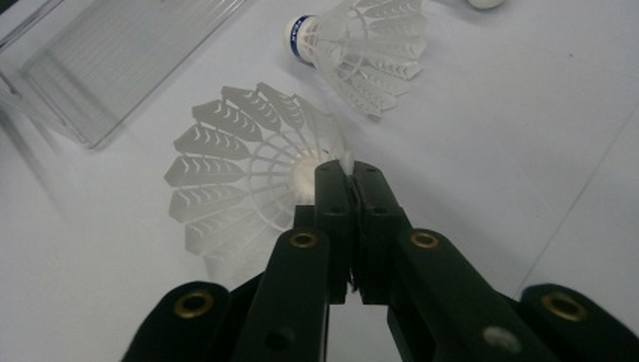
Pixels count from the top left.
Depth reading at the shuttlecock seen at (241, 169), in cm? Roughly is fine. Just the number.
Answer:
16
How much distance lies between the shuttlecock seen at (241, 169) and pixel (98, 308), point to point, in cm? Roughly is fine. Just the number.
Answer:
11
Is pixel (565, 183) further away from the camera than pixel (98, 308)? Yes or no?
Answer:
No.
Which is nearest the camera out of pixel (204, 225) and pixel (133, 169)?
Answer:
pixel (204, 225)
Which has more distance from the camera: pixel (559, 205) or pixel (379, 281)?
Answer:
pixel (559, 205)
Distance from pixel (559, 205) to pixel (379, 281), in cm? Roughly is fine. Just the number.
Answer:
11
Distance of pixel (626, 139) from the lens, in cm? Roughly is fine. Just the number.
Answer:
14
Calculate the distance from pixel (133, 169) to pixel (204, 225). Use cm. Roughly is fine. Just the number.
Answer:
8
